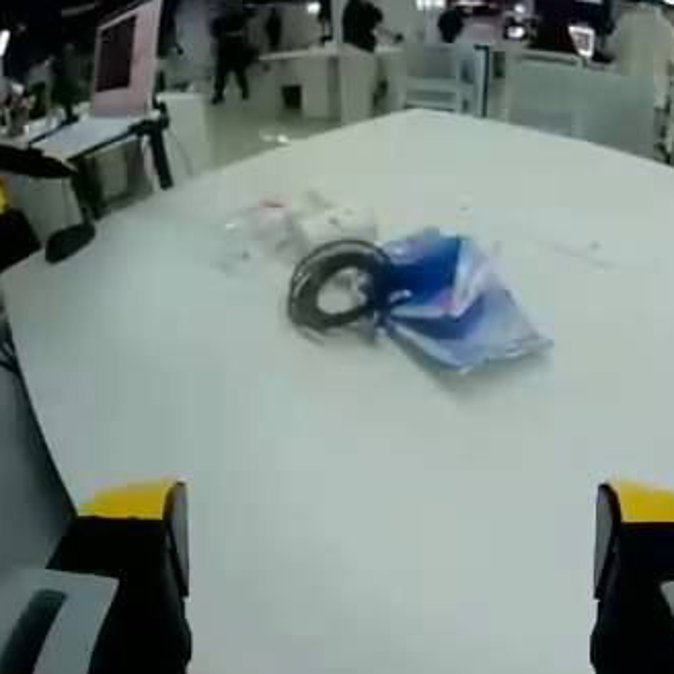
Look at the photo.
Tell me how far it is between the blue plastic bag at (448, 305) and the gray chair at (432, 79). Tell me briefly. Roughly 3061 millimetres in a straight line.
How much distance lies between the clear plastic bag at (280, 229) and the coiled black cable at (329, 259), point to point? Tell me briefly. Straight line: 101 millimetres.
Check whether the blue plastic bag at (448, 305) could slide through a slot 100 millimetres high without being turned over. yes
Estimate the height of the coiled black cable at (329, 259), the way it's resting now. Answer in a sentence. Its top is 35 millimetres up.
